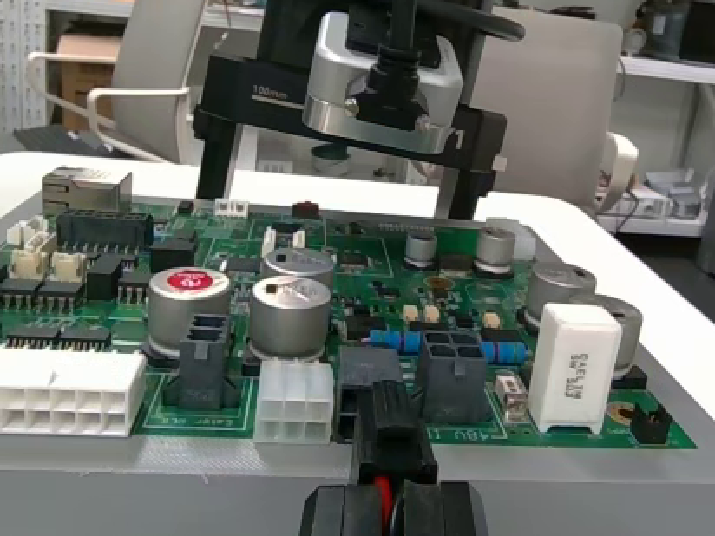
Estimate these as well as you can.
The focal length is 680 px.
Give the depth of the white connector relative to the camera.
13cm

